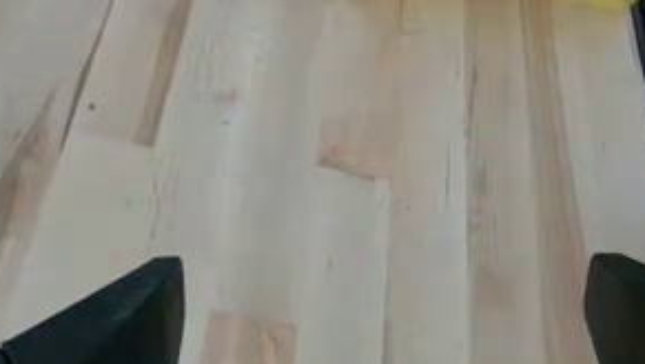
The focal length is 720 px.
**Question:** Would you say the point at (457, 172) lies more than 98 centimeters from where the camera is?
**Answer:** Nope.

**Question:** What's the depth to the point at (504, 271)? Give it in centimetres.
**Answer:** 39.8 centimeters or so.

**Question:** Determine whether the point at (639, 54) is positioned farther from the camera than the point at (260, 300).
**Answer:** Yep.

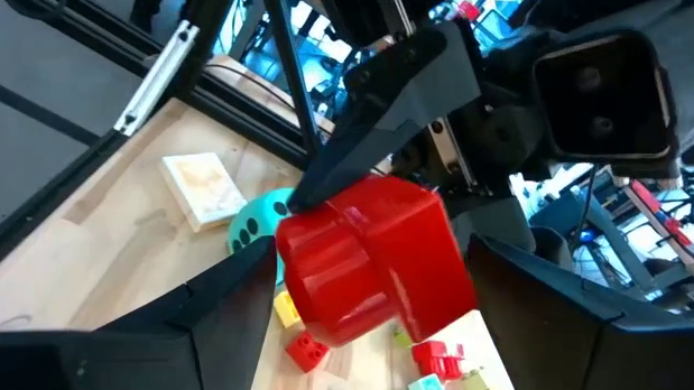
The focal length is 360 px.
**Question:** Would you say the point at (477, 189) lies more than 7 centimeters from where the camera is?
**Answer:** Yep.

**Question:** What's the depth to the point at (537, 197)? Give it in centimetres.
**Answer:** 386.0 centimeters or so.

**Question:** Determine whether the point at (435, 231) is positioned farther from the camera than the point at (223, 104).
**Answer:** Nope.

